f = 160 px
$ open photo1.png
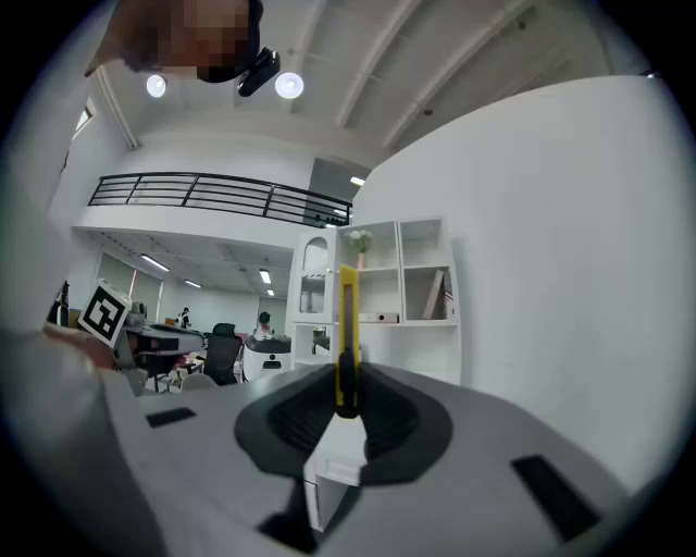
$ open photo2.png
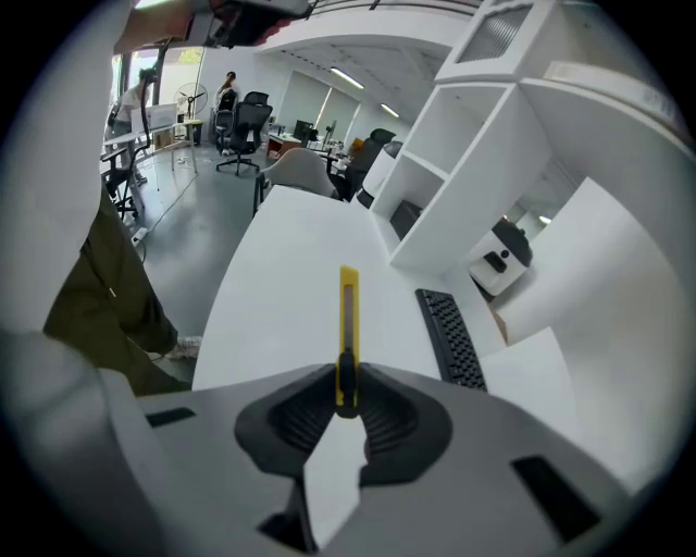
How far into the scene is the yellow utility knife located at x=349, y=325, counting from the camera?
11.3 centimeters
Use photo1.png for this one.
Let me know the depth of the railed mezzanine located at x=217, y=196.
229.0 centimeters
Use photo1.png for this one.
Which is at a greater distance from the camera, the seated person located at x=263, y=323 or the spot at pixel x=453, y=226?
the seated person located at x=263, y=323
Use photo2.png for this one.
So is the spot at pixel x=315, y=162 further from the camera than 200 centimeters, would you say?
nope
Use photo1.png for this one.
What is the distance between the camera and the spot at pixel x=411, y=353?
126.0 centimeters
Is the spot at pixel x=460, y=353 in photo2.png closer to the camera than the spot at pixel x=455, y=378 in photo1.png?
yep
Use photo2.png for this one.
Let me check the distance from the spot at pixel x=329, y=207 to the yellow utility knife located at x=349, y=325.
48.2 centimeters
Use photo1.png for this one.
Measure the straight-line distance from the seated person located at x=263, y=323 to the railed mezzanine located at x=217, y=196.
244.2 centimeters
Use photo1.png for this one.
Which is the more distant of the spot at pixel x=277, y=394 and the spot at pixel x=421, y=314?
the spot at pixel x=421, y=314
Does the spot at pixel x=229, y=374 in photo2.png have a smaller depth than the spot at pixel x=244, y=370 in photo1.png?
yep
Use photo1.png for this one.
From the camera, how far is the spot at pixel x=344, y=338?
11.0 centimeters
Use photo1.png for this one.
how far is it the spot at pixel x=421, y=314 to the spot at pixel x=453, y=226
65.6 centimeters
